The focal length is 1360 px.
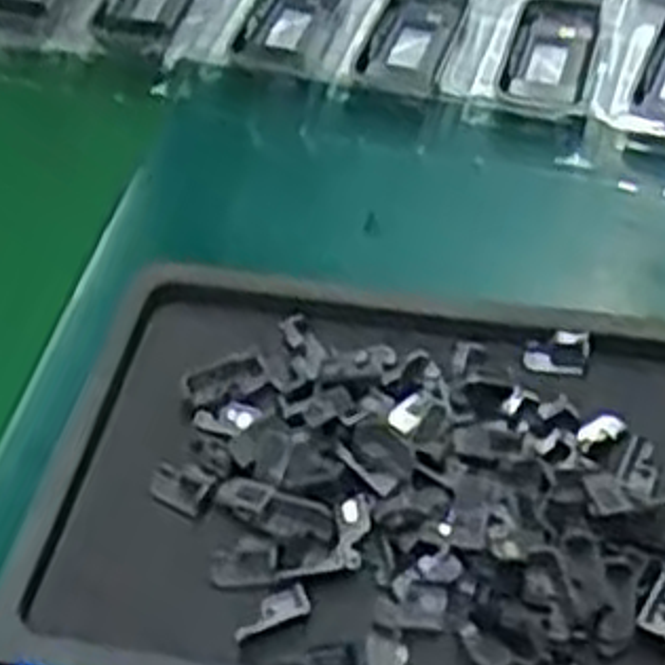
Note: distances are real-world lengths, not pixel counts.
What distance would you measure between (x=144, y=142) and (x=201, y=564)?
0.685 feet

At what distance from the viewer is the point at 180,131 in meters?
0.560

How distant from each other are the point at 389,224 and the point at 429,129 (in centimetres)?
4.9

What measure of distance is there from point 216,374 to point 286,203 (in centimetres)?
10.6

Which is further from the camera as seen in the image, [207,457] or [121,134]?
[121,134]

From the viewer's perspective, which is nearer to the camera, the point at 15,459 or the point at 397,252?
the point at 15,459

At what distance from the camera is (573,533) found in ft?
1.324

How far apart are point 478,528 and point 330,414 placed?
0.227 feet

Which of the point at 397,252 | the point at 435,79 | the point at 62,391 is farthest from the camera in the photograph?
the point at 435,79

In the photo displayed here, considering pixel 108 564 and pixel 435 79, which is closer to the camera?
pixel 108 564

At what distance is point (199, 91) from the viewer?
56.8 cm

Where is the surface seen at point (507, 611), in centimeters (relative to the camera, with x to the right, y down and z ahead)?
(5.0, 7.9, 39.2)

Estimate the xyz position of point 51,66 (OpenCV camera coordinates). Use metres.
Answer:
(-0.121, -0.115, 0.589)

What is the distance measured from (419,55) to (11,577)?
0.921 ft

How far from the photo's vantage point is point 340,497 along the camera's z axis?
0.416 meters

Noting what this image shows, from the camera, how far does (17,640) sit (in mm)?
401

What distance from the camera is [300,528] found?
41.4cm

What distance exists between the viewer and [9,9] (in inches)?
24.20

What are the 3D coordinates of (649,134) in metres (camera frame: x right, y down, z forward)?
(0.125, -0.078, 0.529)

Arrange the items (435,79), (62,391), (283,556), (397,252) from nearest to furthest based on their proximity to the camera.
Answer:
(283,556) → (62,391) → (397,252) → (435,79)

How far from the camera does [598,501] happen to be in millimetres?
413

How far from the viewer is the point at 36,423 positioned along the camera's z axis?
1.508ft

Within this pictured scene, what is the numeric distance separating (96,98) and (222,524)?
229 millimetres
